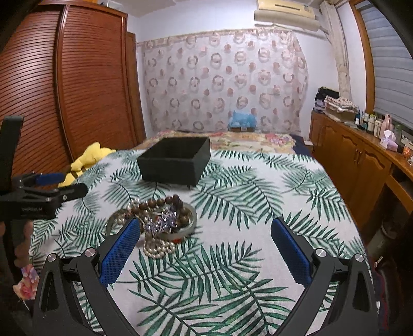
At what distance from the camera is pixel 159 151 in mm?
396

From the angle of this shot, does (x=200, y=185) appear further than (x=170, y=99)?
No

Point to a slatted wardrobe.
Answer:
[77,91]

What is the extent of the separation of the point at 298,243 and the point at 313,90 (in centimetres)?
237.4

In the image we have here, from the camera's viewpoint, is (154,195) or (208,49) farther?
(208,49)

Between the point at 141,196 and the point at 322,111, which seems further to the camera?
the point at 322,111

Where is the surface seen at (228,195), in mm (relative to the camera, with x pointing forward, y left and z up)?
(281, -40, -37)

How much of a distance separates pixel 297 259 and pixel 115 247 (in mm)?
103

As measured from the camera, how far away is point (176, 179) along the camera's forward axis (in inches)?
12.30

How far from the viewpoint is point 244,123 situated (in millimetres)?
1986

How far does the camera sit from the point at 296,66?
146.3 centimetres

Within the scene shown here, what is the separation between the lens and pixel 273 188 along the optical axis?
11.09 inches

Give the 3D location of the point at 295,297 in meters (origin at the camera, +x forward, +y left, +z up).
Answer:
(0.114, -0.098, -0.134)

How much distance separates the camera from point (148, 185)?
330mm

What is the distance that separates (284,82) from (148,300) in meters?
2.291

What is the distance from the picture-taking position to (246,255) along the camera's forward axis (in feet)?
0.579

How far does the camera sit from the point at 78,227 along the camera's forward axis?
0.723ft

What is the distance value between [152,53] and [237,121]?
165.7 cm
